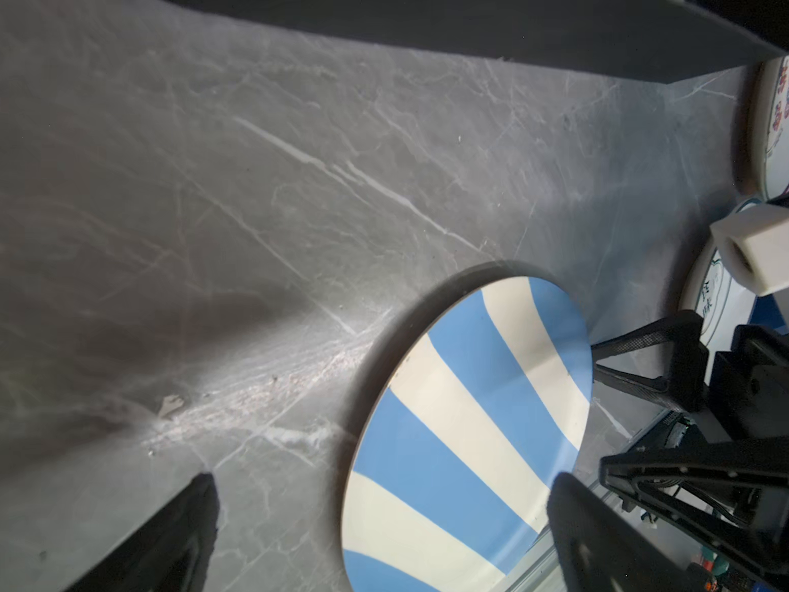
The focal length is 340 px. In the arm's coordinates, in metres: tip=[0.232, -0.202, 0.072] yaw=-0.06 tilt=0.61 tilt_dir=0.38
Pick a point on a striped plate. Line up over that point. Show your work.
Striped plate: pixel (474, 430)
Going straight down, the gripper lands at: (312, 400)
Offset right in the picture ≈ 0.095 m
Offset up in the picture ≈ -0.044 m
Picture right, in the arm's axes = (cos(yaw), sin(yaw)) = (cos(-0.06), sin(-0.06)) = (0.998, -0.060)
Picture up, in the arm's axes = (-sin(yaw), cos(yaw)) = (0.060, 0.998)
Move = offset right * picture right + offset up * picture up = 0.095 * (0.998, -0.060) + (-0.044) * (0.060, 0.998) = (0.092, -0.050) m
Goal = tip + move = (0.232, -0.202) + (0.092, -0.050) = (0.324, -0.252) m
Length of the move = sqrt(0.092^2 + (-0.050)^2) = 0.105 m
Lined up to begin with (within 0.02 m)? 0.105 >= 0.02, so no
